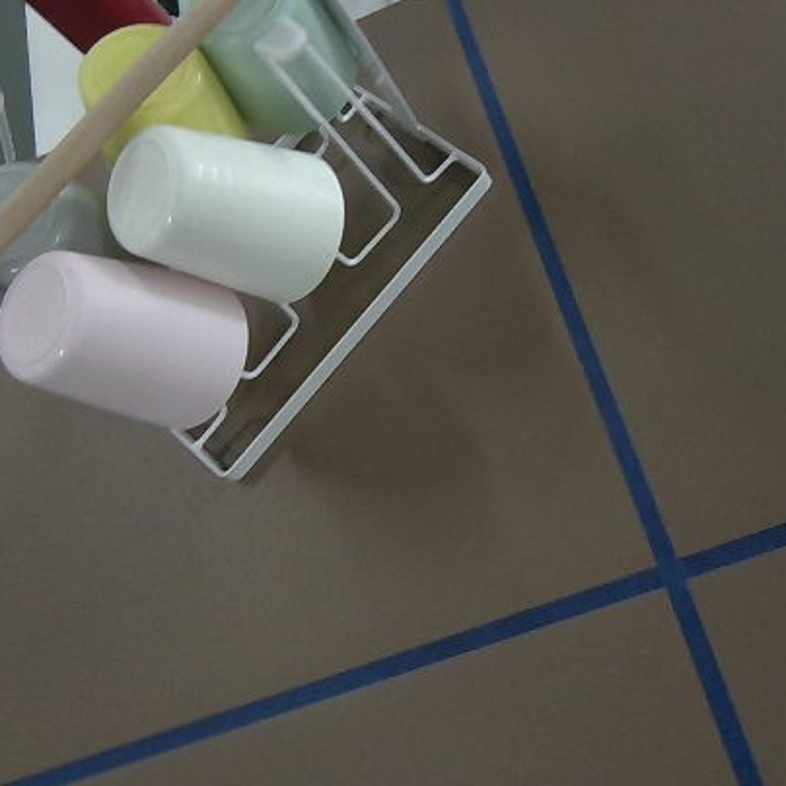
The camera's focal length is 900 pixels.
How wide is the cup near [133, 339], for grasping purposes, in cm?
It measures about 6 centimeters.

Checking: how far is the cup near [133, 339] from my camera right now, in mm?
Its depth is about 376 millimeters.

